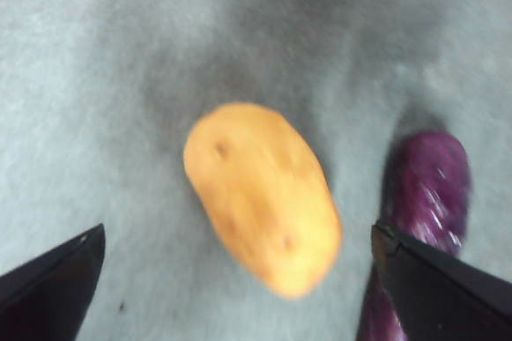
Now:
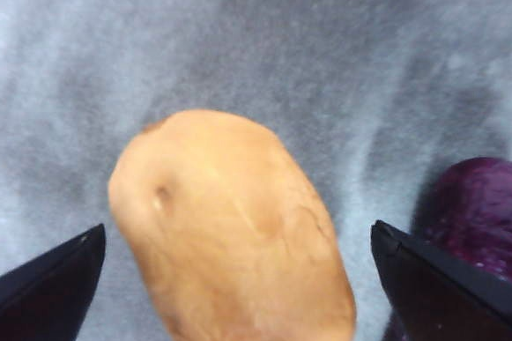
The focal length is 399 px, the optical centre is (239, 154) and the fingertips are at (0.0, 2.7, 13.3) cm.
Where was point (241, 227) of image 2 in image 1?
[268, 163]
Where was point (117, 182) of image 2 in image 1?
[191, 148]
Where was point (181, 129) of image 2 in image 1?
[228, 114]
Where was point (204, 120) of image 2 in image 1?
[240, 108]
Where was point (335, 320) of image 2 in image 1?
[327, 224]
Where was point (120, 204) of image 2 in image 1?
[194, 160]
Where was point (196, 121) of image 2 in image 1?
[235, 109]
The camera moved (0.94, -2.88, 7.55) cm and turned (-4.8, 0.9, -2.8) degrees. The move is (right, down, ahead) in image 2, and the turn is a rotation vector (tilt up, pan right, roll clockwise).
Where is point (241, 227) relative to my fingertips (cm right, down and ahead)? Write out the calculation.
In image 1: (268, 163)
Lens distortion: small
Without the rotation = (268, 163) rotated by (4.8, -0.9, 2.8) degrees = (262, 131)
Shift in y = 131 - 227 = -96 px
Pixels from centre = 131 - 154 = -23 px
Depth = (focal length · move down - pixels from centre · move ahead) / shift = (399 · (-2.88) - (-23) · 7.55) / (-96) = (-1149.12 - (-173.65)) / (-96) = -975.47 / (-96) = 10.2 cm
Right of the camera = (x - centre x) · depth / focal length = (241 - 239) · 10.2 / 399 = 0.1 cm
Down from the camera = (y - centre y) · depth / focal length = (227 - 154) · 10.2 / 399 = 1.9 cm
Offset = (right, down, depth) - fingertips = (0.1, 1.9, 10.2) - (0.0, 2.7, 13.3) = (0.1, -0.8, -3.1) cm
Between the fingers? no
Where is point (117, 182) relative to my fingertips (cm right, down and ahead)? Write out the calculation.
In image 1: (191, 148)
Lens distortion: small
Without the rotation = (191, 148) rotated by (4.8, -0.9, 2.8) degrees = (186, 112)
Shift in y = 112 - 182 = -70 px
Pixels from centre = 112 - 154 = -42 px
Depth = (focal length · move down - pixels from centre · move ahead) / shift = (399 · (-2.88) - (-42) · 7.55) / (-70) = (-1149.12 - (-317.1)) / (-70) = -832.02 / (-70) = 11.9 cm
Right of the camera = (x - centre x) · depth / focal length = (117 - 239) · 11.9 / 399 = -3.6 cm
Down from the camera = (y - centre y) · depth / focal length = (182 - 154) · 11.9 / 399 = 0.8 cm
Offset = (right, down, depth) - fingertips = (-3.6, 0.8, 11.9) - (0.0, 2.7, 13.3) = (-3.6, -1.9, -1.4) cm
Between the fingers? no
